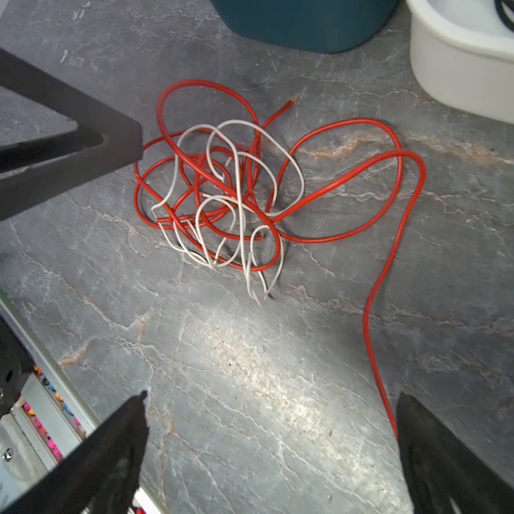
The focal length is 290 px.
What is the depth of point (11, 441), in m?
0.257
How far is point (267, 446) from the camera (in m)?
0.186
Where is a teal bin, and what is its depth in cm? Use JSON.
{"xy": [315, 25], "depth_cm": 18.3}
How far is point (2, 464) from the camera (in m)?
0.257
